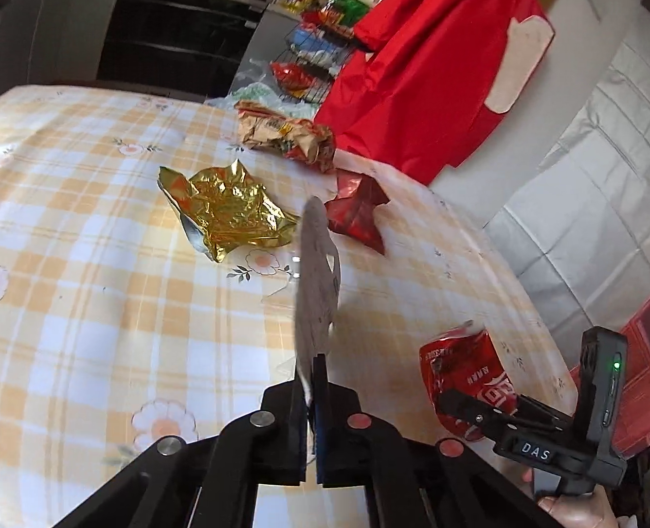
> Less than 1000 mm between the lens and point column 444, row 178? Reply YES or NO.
YES
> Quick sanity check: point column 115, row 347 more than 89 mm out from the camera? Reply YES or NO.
YES
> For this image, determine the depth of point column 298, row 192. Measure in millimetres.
About 378 mm from the camera.
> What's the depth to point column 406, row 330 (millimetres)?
The camera is 296 mm from point column 406, row 330.
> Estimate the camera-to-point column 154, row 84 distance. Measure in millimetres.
Estimated at 1389 mm.
